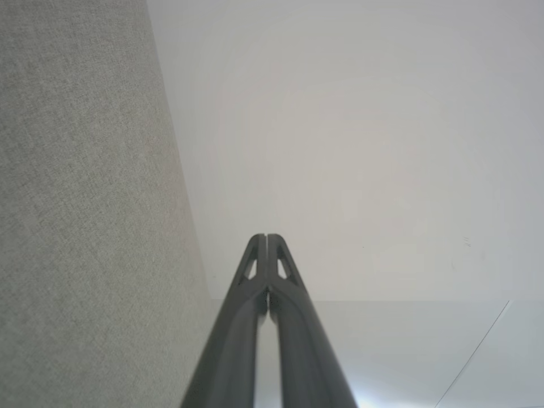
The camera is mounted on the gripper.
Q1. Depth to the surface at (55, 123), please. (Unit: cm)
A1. 15.8 cm.

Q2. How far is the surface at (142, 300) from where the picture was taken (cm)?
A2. 25.8 cm.

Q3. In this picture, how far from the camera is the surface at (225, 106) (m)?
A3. 0.536 m.

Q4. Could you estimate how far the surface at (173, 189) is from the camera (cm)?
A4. 34.4 cm.

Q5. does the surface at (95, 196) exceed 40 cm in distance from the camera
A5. Nope.

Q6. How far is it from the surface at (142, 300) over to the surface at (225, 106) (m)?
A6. 0.397 m.

